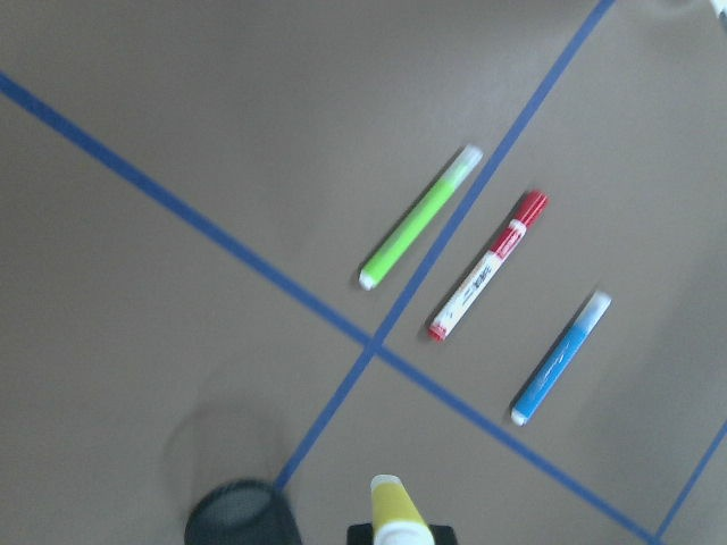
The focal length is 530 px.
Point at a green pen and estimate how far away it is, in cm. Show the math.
Position in the image: (377, 267)
Opposite edges: (361, 286), (477, 148)
Span in the image = sqrt((477 - 361)^2 + (286 - 148)^2) = 180 px
Real span: about 14.2 cm
Depth = focal length * real span / span in the image = 530 * 14.2 / 180 = 41.8 cm
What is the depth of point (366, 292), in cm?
41.0
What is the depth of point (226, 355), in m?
0.386
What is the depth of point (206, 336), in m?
0.379
